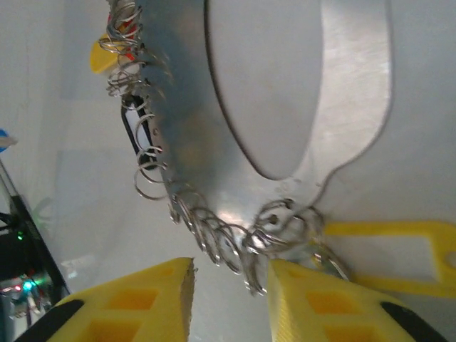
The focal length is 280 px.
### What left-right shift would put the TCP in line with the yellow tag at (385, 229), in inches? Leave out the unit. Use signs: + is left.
-1.9

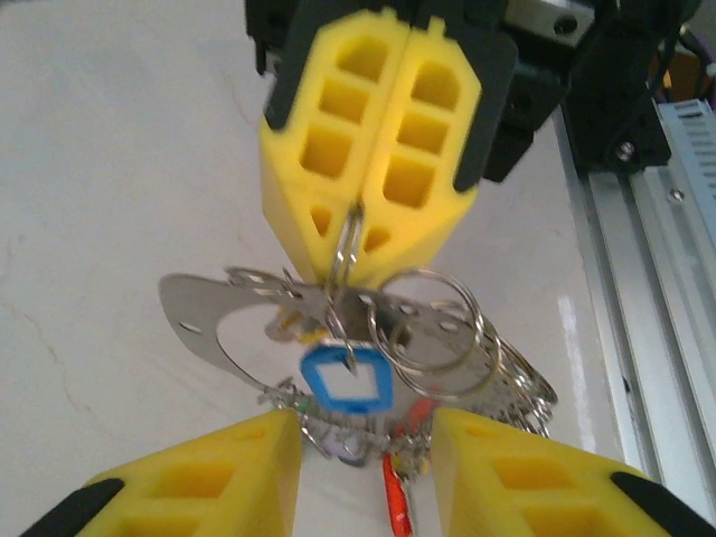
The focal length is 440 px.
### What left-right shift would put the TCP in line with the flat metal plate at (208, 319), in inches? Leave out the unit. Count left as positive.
1.7

